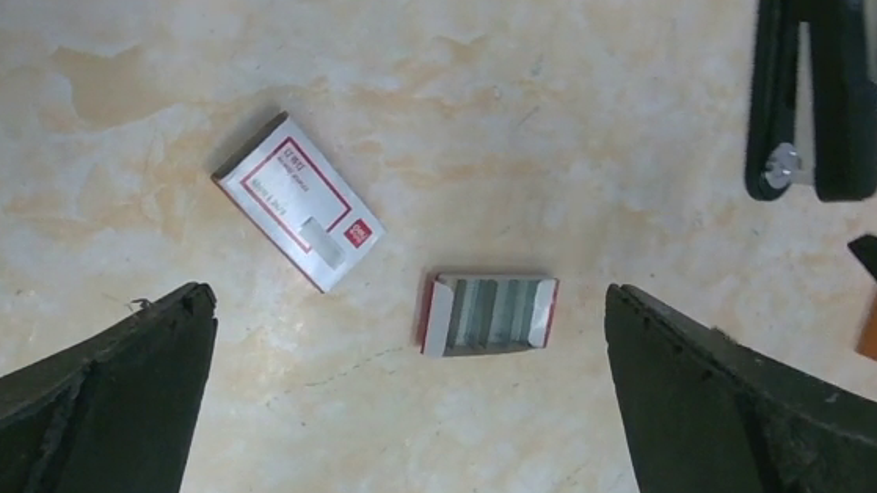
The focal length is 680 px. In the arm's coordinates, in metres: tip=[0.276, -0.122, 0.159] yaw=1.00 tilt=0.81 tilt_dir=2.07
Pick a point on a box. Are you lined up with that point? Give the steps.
Box: at (278, 179)
Spot straight below the gripper: (255, 209)
Gap right in the picture ~ 0.010 m
Gap up in the picture ~ 0.011 m
Picture right, in the arm's axes = (cos(yaw), sin(yaw)) = (cos(1.00), sin(1.00)) = (0.540, 0.841)
Picture up, in the arm's axes = (-sin(yaw), cos(yaw)) = (-0.841, 0.540)
Move = gap right * picture right + gap up * picture up = 0.010 * (0.540, 0.841) + 0.011 * (-0.841, 0.540) = (-0.004, 0.014) m
Target = tip + move = (0.276, -0.122) + (-0.004, 0.014) = (0.272, -0.108) m
Distance to move = sqrt((-0.004)**2 + 0.014**2) = 0.015 m
Lined up (within 0.02 m)? 0.015 < 0.02, so yes
